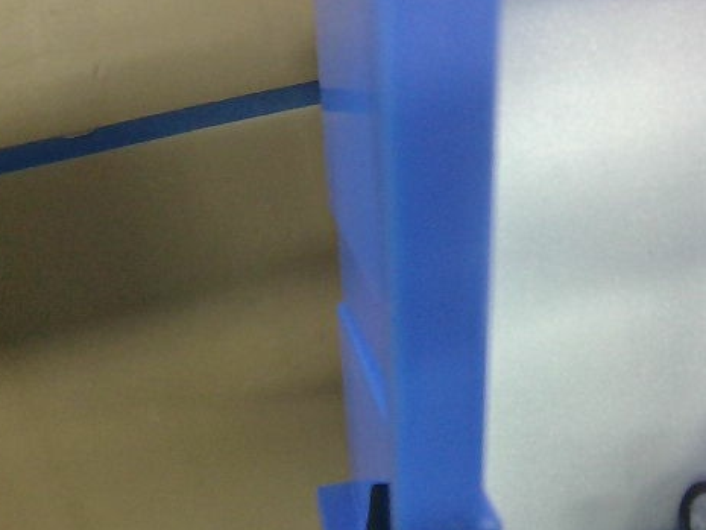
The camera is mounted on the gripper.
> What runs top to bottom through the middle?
A smooth, upright blue piece
> the depth at the spot located at (441, 302)?
The image puts the spot located at (441, 302) at a depth of 8.6cm.
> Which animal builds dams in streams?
Beavers build dams in streams using branches and mud.
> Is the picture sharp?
No, it is rather blurry, especially up close.
> Check whether the distance from the camera to the spot at (69, 492) exceeds 19cm. Answer yes or no.
yes
> How far into the scene is the spot at (172, 430), counting from the camera?
The spot at (172, 430) sits 33.4cm from the camera.
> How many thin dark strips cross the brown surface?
There is one dark strip across the brown surface.
